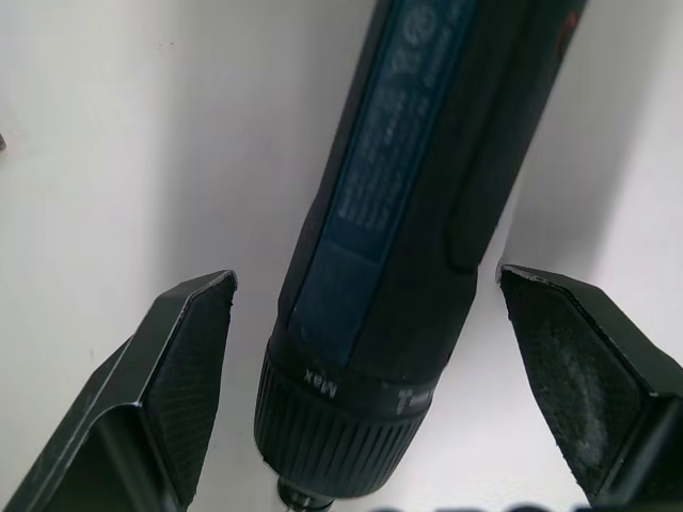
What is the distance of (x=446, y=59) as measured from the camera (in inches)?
2.55

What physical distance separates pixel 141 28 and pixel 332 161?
7.9cm

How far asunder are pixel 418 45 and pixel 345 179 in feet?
0.081

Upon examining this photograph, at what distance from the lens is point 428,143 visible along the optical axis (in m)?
0.071

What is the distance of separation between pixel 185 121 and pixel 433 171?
78 mm

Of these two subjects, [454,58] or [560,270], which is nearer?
[454,58]

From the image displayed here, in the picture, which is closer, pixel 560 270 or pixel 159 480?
pixel 159 480

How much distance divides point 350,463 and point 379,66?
0.077 m

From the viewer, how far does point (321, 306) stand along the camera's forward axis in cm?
8.0

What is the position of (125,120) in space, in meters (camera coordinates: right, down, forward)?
(-0.063, -0.039, 0.121)

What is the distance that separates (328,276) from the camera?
0.257 ft

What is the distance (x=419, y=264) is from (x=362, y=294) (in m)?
0.012

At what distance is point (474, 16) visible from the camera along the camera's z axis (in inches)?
2.54

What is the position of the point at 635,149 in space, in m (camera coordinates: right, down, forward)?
(0.065, -0.023, 0.092)

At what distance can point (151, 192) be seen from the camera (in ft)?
0.405

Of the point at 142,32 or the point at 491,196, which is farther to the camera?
the point at 142,32

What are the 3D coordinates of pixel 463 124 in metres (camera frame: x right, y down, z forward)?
(0.021, -0.022, 0.070)

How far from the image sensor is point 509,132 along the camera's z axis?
0.073 metres

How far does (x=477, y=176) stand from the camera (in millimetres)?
74

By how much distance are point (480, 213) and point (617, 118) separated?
43 mm

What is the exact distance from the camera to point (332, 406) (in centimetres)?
8.3
